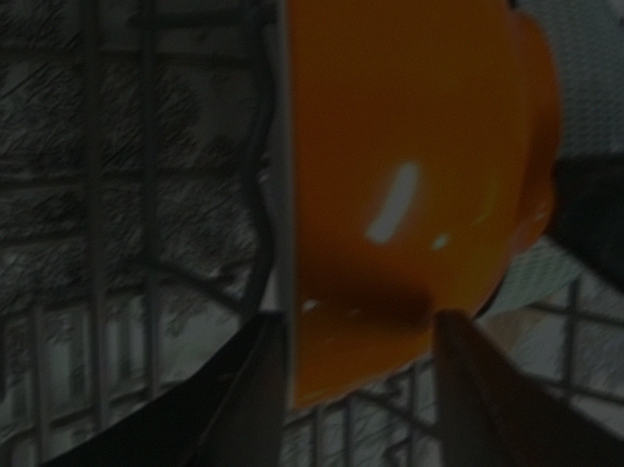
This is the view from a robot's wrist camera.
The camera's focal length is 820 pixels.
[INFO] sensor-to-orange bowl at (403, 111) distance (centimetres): 14.1
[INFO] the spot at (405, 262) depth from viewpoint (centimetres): 14.6
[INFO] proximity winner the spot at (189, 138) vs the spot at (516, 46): spot at (516, 46)
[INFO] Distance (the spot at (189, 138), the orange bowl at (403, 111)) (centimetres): 9.7
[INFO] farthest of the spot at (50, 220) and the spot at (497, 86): spot at (50, 220)
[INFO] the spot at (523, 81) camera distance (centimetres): 15.9
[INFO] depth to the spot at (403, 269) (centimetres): 14.7
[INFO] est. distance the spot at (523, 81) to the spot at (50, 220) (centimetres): 11.2
